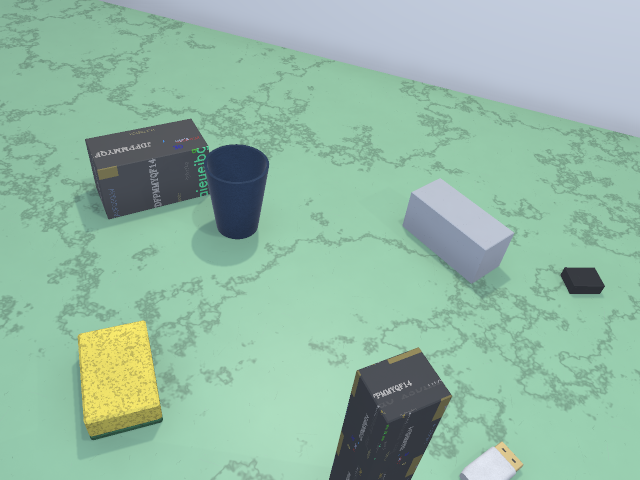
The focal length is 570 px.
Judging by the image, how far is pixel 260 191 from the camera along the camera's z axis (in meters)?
0.61

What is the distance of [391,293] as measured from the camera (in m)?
0.62

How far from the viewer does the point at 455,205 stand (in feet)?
2.12

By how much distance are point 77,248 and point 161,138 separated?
0.505 feet

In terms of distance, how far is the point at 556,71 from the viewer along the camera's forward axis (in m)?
0.87

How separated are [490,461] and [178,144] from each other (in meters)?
0.46

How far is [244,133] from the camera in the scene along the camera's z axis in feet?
2.63

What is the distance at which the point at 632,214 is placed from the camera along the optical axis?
753mm

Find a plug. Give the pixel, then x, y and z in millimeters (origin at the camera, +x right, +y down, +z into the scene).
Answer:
(493,465), at (145, 189, 478)

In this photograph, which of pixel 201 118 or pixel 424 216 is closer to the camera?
pixel 424 216

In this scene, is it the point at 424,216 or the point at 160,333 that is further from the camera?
the point at 424,216

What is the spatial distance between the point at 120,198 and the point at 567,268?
513 mm

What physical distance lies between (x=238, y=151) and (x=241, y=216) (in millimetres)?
73

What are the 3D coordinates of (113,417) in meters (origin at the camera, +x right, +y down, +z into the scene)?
(-0.166, 0.143, 0.458)

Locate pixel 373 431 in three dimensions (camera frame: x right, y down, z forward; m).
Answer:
(0.031, 0.111, 0.330)

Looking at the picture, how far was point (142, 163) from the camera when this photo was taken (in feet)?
2.05

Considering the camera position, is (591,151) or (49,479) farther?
(591,151)

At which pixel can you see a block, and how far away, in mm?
(582, 280), 637 mm

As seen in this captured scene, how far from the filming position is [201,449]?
18.73 inches
